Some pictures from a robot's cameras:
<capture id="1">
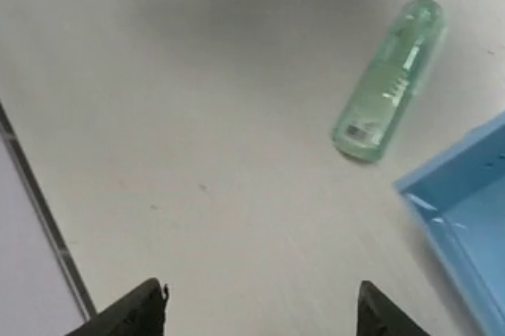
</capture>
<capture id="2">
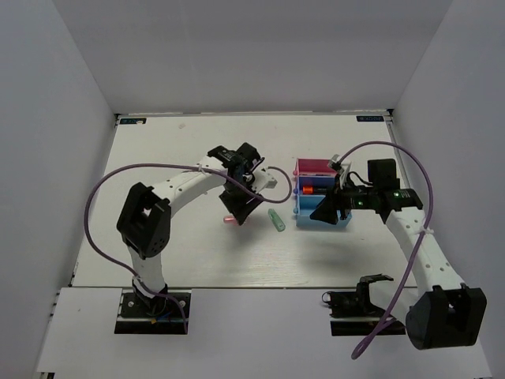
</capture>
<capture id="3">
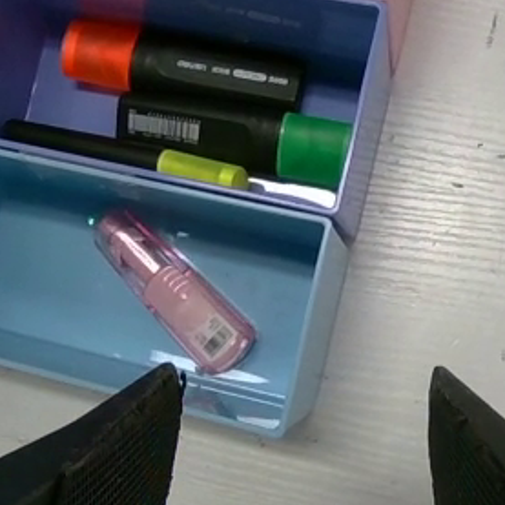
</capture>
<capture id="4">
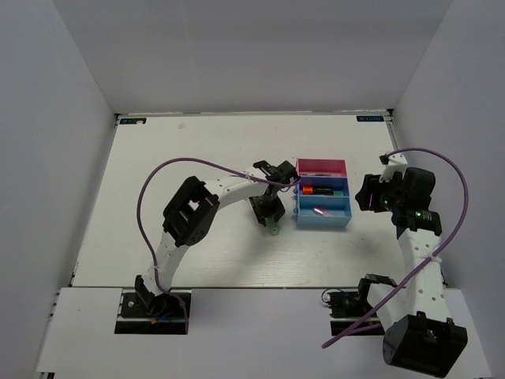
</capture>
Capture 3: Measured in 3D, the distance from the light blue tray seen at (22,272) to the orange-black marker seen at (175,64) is 11 centimeters.
